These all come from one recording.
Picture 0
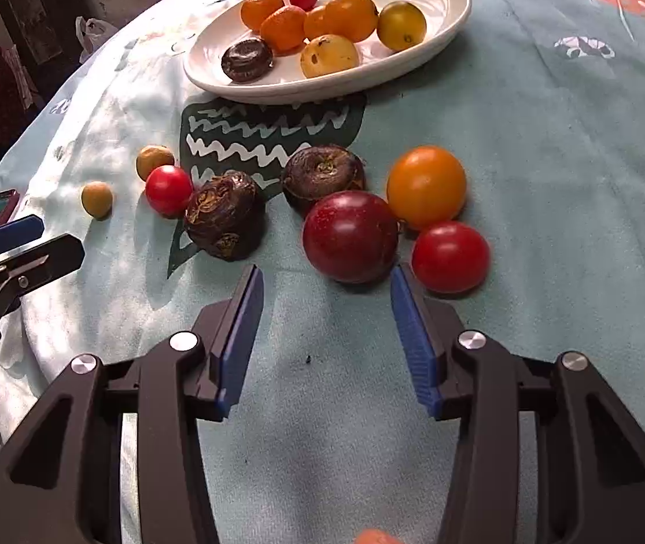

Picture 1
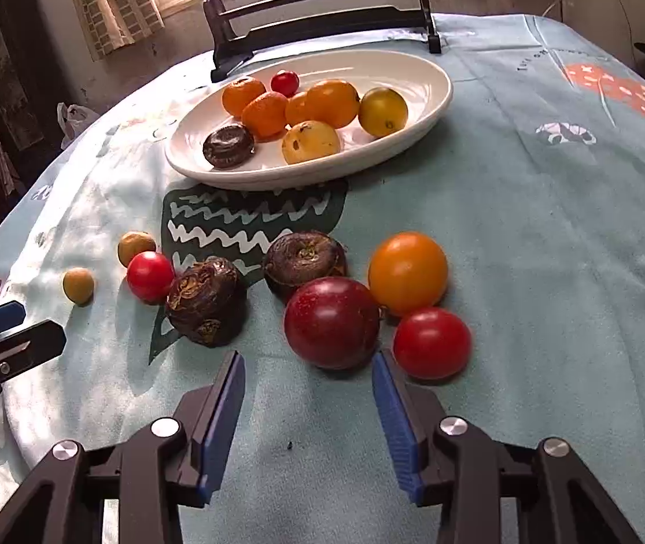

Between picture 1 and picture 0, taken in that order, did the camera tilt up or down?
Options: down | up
down
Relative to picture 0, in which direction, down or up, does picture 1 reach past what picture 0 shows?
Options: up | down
up
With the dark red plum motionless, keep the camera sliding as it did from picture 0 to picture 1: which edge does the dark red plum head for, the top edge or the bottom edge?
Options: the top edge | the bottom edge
the bottom edge
